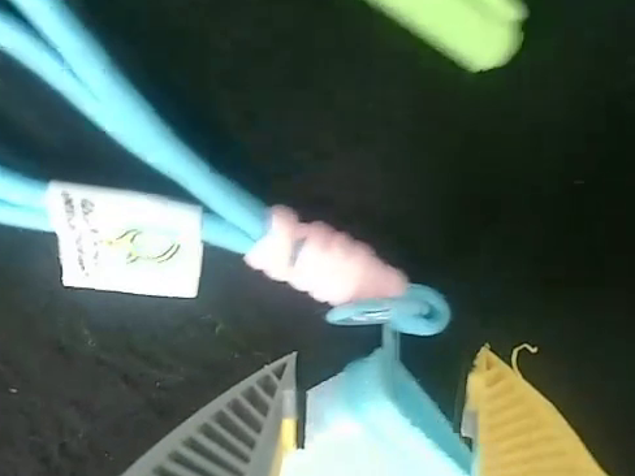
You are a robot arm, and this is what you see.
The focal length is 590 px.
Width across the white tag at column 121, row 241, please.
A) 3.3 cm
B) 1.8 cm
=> A
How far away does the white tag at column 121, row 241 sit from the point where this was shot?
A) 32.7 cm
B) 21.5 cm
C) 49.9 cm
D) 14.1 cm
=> D
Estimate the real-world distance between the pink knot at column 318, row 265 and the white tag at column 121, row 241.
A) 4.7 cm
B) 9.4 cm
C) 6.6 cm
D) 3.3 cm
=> A
